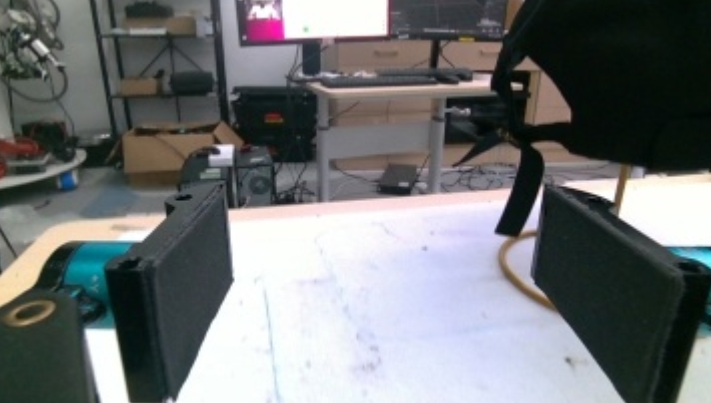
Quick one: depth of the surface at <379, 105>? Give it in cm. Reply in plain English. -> Along the camera's viewing axis, the surface at <379, 105> is 253.9 cm out.
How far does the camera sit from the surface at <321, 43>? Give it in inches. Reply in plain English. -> The camera sees the surface at <321, 43> at a depth of 66.1 in.
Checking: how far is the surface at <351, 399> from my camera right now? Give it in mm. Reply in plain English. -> The range from the camera to the surface at <351, 399> is 230 mm.
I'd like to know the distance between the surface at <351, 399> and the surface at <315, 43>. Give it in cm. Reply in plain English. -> The 3D distance between the surface at <351, 399> and the surface at <315, 43> comes to 166.4 cm.
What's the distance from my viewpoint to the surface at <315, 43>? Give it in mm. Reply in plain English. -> Looking through the camera, the surface at <315, 43> is about 1713 mm away.
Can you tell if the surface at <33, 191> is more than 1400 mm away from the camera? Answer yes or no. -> yes
